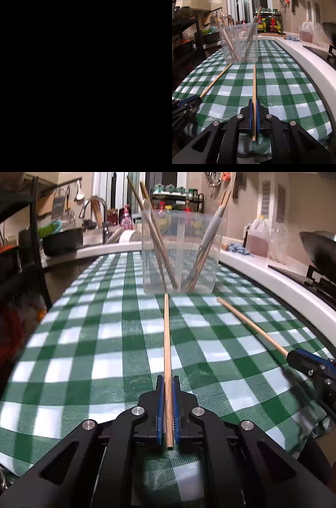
quick q: the dark pan seen at (63, 240) farther from cam than the green checked tablecloth seen at (106, 337)?
yes
For this image, determine the depth of pixel (287, 383). Give it in mm. Roughly is fine.
135 mm
Give me the direct distance from the dark pan seen at (63, 240) to the long wooden chopstick seen at (166, 337). Give it in mm. Roughly is fine.
698 mm
Pixel (70, 292) vs pixel (52, 391): how much deeper into the scene is the first? Give it in mm. Roughly is fine.
180 mm
Seen from the camera, which is farther off, the long wooden chopstick seen at (166, 337) or pixel (85, 396)?
the long wooden chopstick seen at (166, 337)
